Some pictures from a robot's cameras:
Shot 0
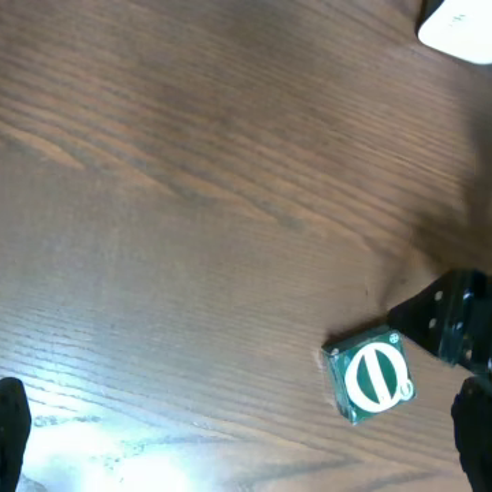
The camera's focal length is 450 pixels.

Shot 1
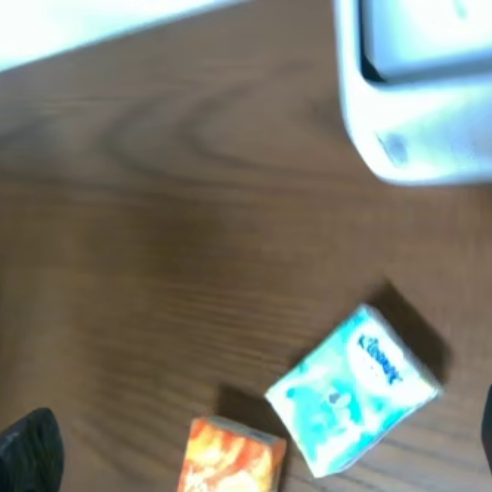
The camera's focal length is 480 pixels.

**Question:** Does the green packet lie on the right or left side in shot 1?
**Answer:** Right

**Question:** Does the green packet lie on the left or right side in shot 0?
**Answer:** Right

